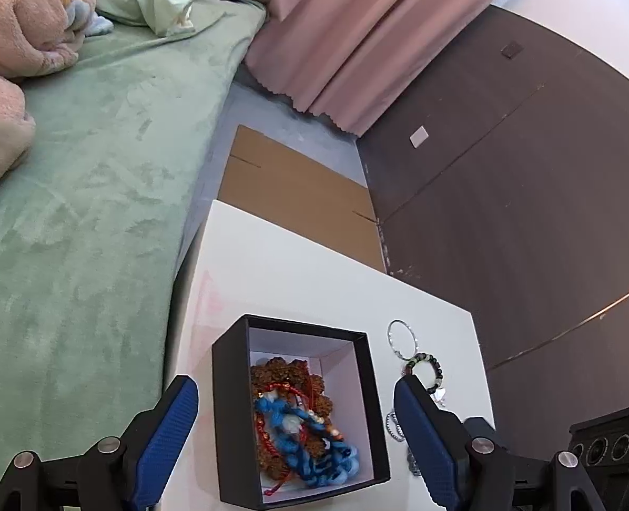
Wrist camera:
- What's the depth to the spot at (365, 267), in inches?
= 15.3
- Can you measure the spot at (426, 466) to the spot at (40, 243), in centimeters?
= 26.6
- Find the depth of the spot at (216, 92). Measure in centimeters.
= 45.1
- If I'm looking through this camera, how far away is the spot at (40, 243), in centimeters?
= 17.6
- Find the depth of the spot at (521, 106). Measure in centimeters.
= 87.6
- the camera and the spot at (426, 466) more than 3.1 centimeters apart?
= yes
